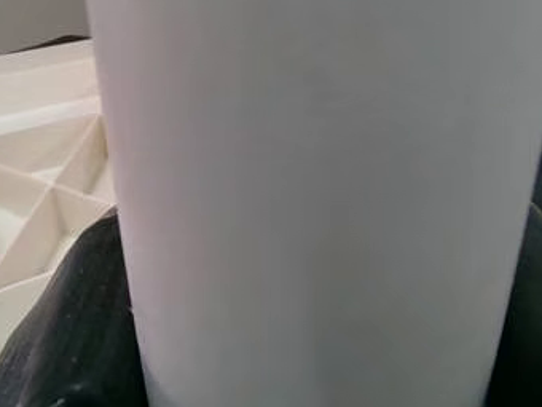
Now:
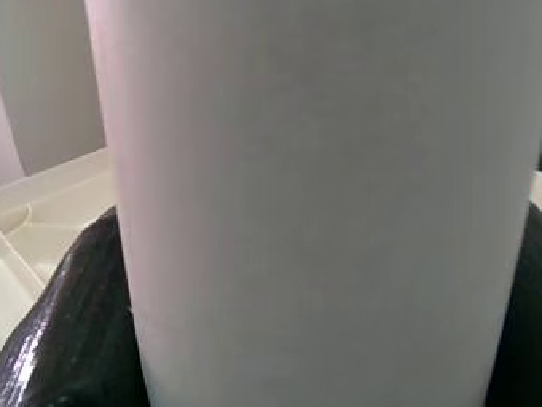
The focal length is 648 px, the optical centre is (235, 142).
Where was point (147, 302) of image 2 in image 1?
on the gripper
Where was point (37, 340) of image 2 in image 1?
on the gripper
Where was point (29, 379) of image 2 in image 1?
on the gripper
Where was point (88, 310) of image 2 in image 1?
on the gripper
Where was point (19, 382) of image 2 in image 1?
on the gripper
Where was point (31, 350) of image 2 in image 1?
on the gripper
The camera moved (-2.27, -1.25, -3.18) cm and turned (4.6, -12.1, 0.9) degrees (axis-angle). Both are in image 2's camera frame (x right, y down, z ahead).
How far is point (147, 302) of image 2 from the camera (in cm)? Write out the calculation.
In image 1: it moves with the camera, so can't triangulate
Estimated depth ≈ 5.8 cm
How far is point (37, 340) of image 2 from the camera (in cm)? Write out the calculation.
In image 1: it moves with the camera, so can't triangulate
Estimated depth ≈ 6.1 cm
